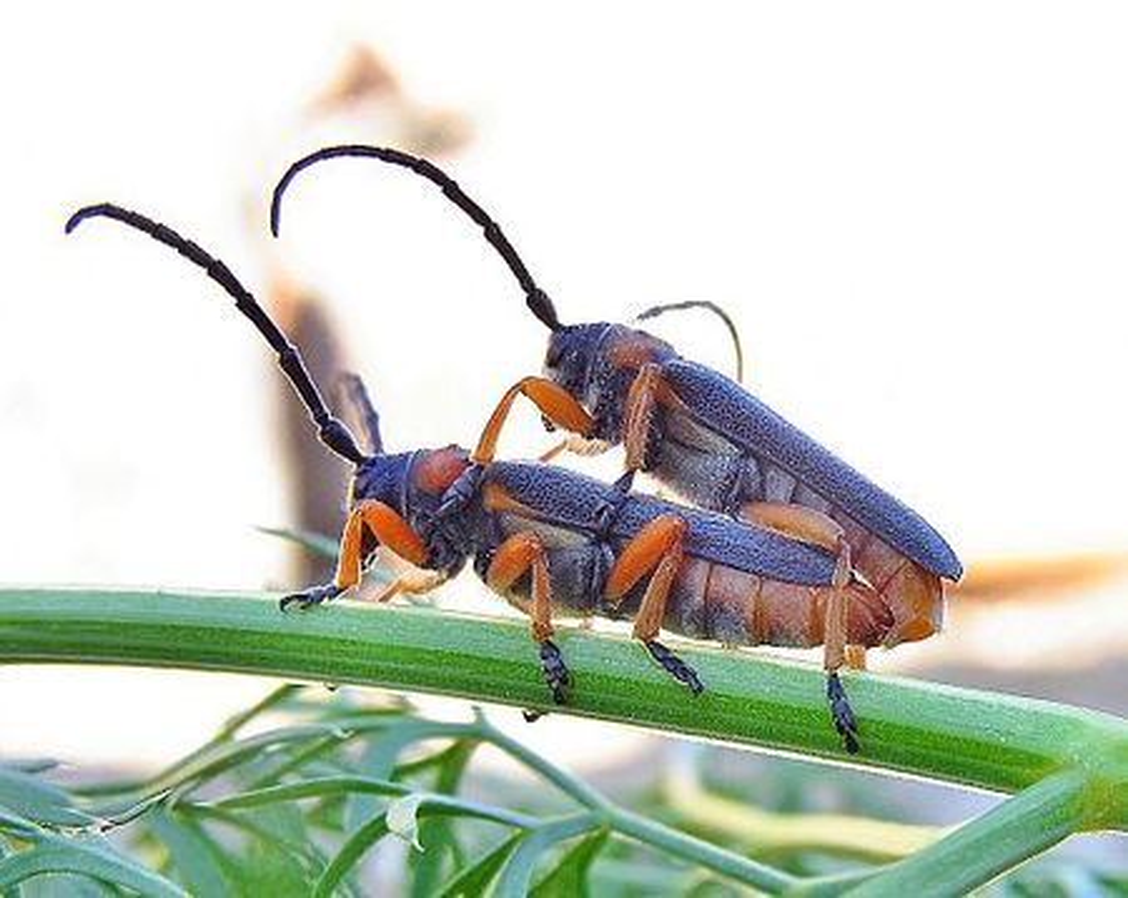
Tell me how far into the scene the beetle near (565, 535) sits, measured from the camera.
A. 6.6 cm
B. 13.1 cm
A. 6.6 cm
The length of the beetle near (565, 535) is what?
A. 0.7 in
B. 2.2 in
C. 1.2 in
A. 0.7 in
